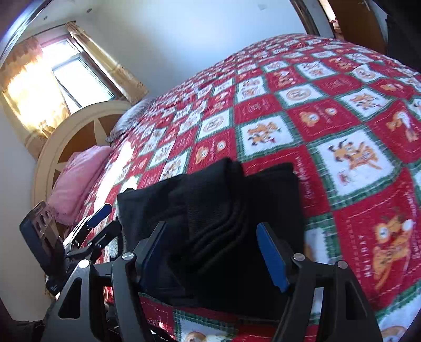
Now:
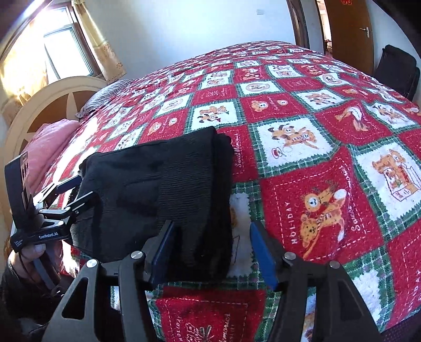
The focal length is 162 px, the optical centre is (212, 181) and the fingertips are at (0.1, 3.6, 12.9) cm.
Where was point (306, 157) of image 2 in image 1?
[373, 182]
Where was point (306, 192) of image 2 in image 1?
[377, 223]
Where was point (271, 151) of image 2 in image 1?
[338, 176]
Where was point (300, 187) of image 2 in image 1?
[371, 218]
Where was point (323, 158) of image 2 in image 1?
[388, 181]
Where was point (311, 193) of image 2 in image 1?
[381, 223]
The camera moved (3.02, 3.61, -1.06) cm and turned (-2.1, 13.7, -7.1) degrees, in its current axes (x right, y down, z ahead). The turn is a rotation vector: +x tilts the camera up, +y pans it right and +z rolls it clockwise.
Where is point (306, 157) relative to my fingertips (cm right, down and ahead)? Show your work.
Same point in image 1: (373, 182)
Lens distortion: too large to triangulate
Depth ≈ 13.6 cm
Right of the camera ≈ 9.1 cm
Down from the camera ≈ -2.2 cm
From the fingertips = (right, down, depth) - fingertips = (9.1, -2.2, 13.6) - (0.1, 3.6, 12.9) = (9.0, -5.8, 0.7) cm
Would the fingertips close on that exact spot? no
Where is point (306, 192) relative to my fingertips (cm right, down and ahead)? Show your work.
Same point in image 1: (377, 223)
Lens distortion: too large to triangulate
Depth ≈ 11.5 cm
Right of the camera ≈ 7.7 cm
Down from the camera ≈ 1.0 cm
From the fingertips = (right, down, depth) - fingertips = (7.7, 1.0, 11.5) - (0.1, 3.6, 12.9) = (7.6, -2.6, -1.4) cm
Would the fingertips close on that exact spot? no
